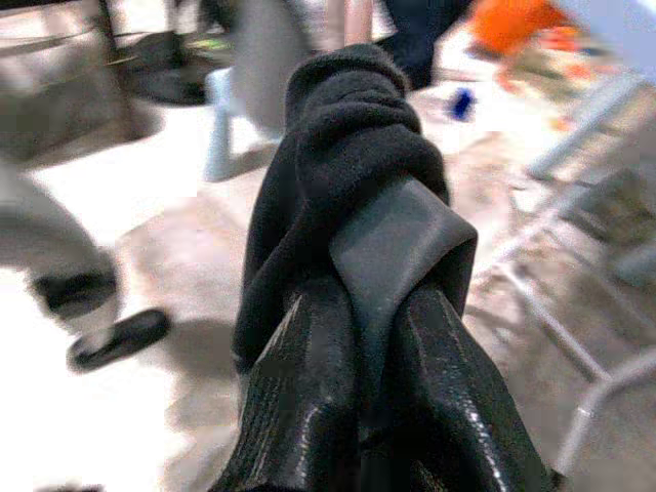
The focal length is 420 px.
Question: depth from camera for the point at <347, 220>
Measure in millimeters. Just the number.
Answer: 82

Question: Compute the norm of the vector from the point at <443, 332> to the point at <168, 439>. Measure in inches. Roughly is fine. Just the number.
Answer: 32

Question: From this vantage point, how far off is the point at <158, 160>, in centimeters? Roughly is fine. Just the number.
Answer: 101

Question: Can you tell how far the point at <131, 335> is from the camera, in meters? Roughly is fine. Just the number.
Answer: 0.76

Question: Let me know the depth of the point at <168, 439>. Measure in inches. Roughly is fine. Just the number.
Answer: 29

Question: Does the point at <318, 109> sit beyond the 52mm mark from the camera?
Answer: Yes

